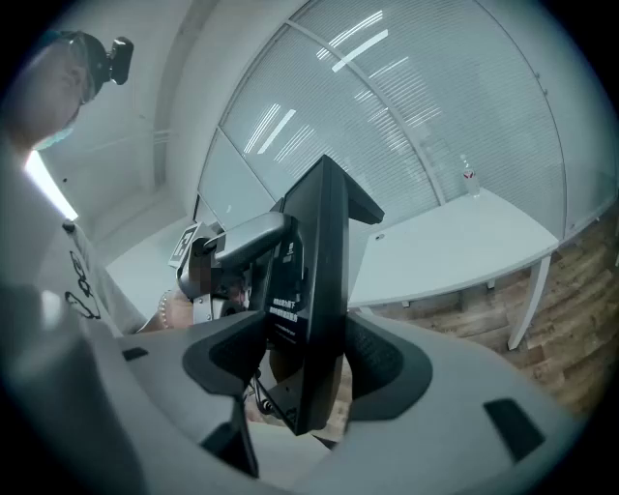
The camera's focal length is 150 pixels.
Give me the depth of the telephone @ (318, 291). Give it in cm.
8.5

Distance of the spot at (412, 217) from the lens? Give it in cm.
85.4

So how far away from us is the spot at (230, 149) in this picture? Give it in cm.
117.1

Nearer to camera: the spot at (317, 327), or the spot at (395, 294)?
spot at (317, 327)

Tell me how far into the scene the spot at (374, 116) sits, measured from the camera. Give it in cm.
64.2

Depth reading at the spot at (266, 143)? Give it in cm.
101.4

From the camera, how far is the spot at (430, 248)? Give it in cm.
52.9

